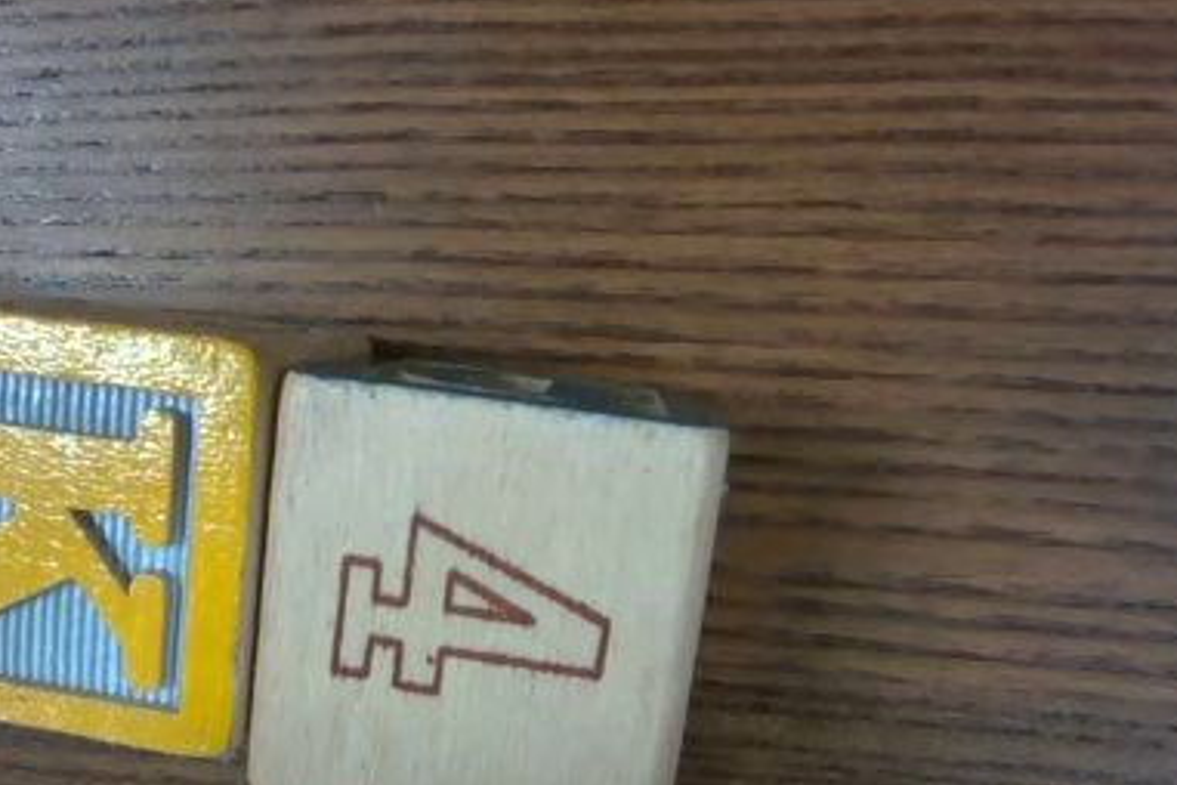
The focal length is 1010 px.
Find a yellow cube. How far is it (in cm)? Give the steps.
Location: (63, 526)
Edges: (33, 724), (68, 323)
Apparent size = √((68 − 33)² + (724 − 323)²) = 403 px
Actual size ≈ 2.9 cm
Depth = focal length × actual size ÷ apparent size = 1010 × 2.9 ÷ 403 = 7.3 cm
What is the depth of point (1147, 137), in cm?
8.3
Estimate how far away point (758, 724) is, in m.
0.09
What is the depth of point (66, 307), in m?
0.10
